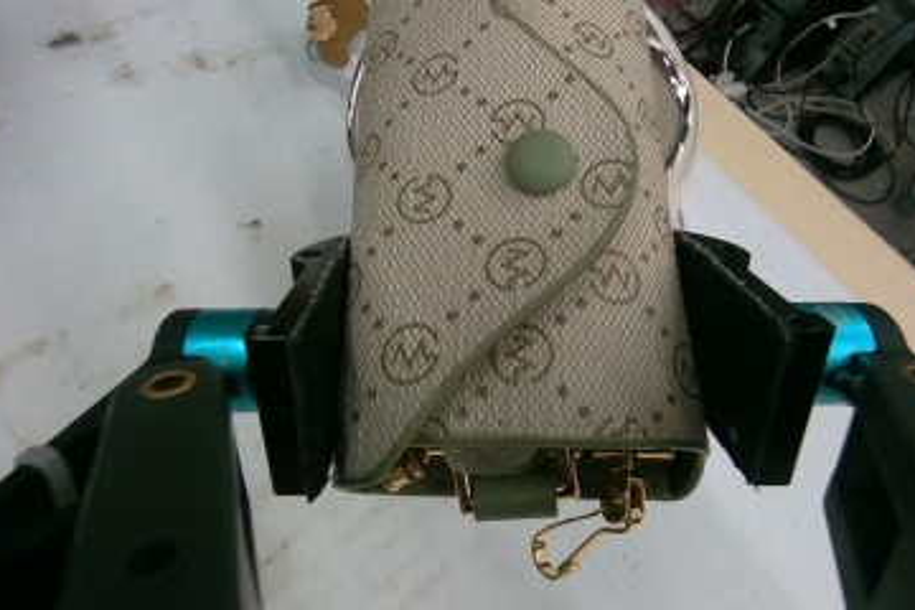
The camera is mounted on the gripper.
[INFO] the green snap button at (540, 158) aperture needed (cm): 1.2
